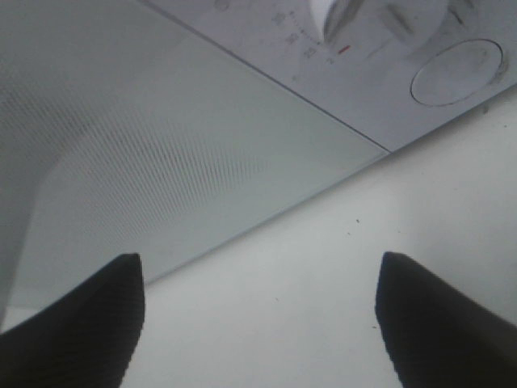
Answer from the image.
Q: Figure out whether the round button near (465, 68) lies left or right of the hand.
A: With the gripper as reference, the round button near (465, 68) sits to the right.
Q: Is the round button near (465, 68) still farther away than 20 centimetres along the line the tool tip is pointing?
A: no
